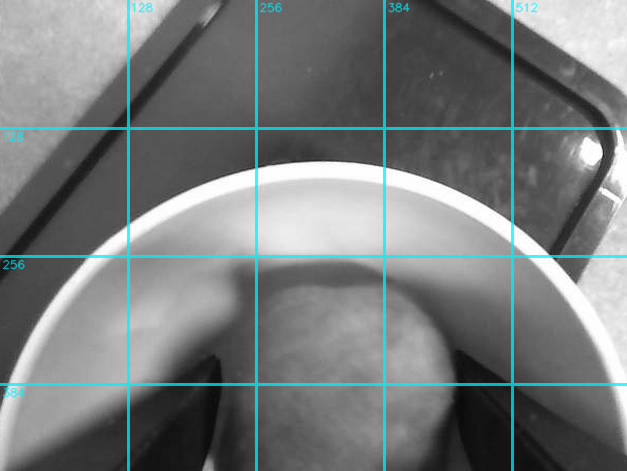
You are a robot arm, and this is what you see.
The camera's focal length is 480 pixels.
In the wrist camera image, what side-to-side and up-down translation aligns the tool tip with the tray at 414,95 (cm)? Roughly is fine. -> To point right at the tray at 414,95, I need to shift 3 centimeters right and 6 centimeters up.
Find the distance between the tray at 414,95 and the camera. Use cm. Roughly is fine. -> The estimated depth of the tray at 414,95 from the camera is 17 centimeters.
